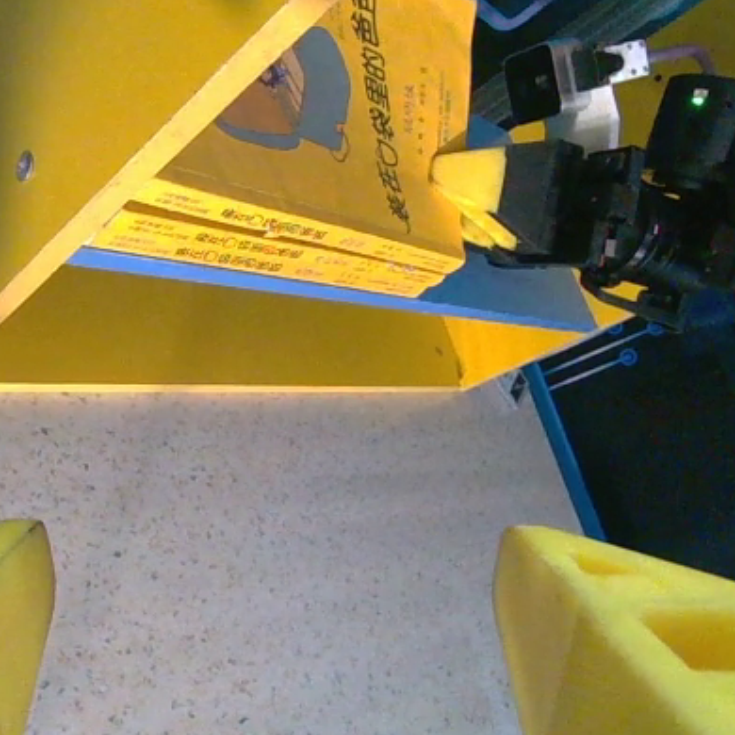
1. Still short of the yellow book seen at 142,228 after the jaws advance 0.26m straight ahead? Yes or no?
No
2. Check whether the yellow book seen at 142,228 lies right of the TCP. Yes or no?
No
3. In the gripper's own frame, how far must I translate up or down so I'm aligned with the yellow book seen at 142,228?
Down 0.027m
